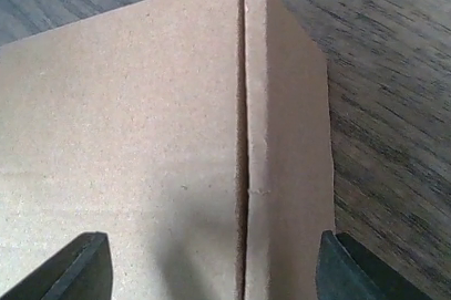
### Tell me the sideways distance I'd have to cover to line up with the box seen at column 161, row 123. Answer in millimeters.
Close to 14 millimeters to the left.

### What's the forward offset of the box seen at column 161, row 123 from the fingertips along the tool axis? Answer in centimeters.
Roughly 2.9 centimeters ahead of the tips.

